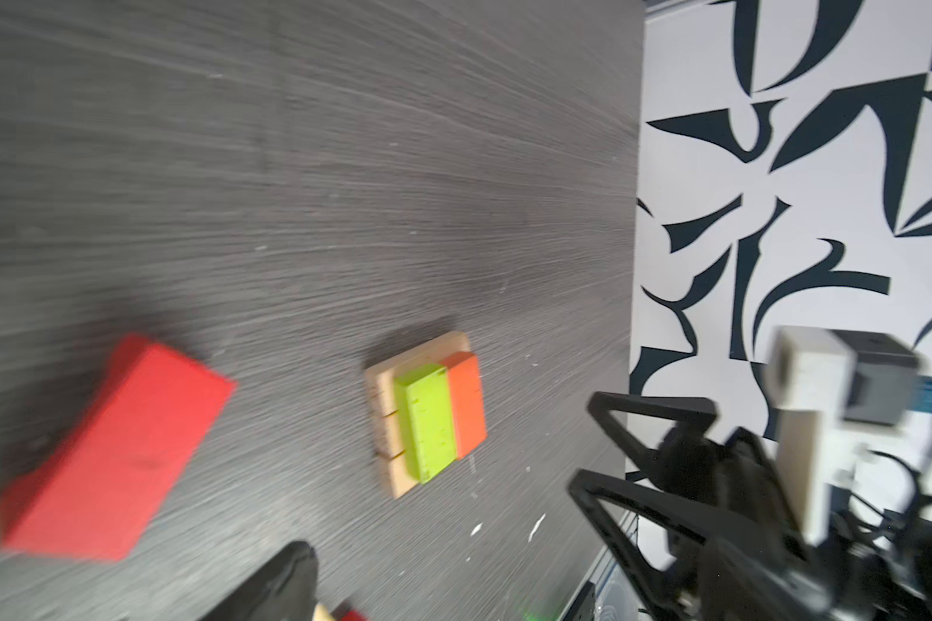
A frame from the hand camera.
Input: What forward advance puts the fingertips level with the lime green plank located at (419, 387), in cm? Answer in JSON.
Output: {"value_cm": 12.6}
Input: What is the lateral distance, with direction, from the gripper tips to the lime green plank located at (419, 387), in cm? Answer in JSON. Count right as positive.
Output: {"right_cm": -4.4}
